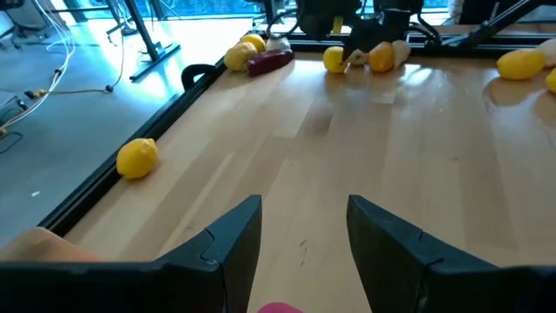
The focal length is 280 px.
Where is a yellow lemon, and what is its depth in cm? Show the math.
Pixel: (137, 153)
Edge pixels: (137, 138), (137, 177)
Size in the image = 177 - 138 = 39 px
True size ≈ 6.0 cm
Distance from the camera = focal length × true size / size in the image = 280 × 6.0 / 39 = 43.1 cm
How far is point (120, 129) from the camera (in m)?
2.068
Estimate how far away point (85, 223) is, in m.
0.385
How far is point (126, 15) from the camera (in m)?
3.396
